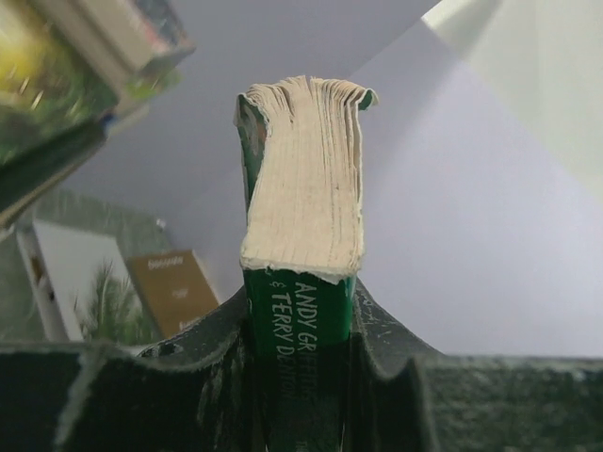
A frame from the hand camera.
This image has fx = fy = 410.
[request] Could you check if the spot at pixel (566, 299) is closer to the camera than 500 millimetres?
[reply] no
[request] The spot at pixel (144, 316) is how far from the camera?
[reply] 78.9 centimetres
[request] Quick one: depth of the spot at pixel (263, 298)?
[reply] 8.0 centimetres
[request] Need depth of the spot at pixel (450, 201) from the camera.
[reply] 87.8 centimetres
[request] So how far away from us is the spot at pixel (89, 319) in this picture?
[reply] 68.2 centimetres
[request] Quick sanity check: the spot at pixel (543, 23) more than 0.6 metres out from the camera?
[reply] yes
